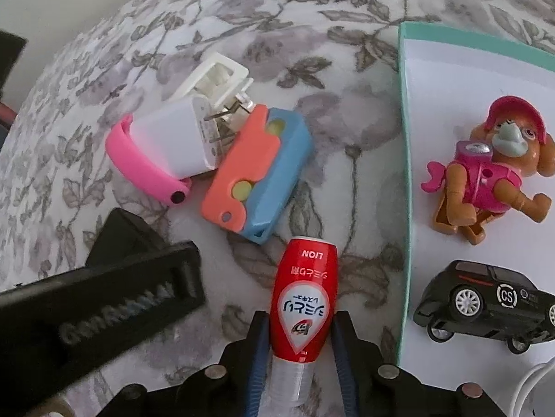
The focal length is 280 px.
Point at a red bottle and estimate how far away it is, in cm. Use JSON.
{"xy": [306, 278], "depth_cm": 11.1}
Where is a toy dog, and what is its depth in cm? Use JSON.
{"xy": [511, 147], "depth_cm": 8.8}
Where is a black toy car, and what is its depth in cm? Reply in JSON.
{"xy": [474, 299], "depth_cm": 8.3}
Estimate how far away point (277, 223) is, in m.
0.143
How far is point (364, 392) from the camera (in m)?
0.070
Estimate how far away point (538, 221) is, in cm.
8.3
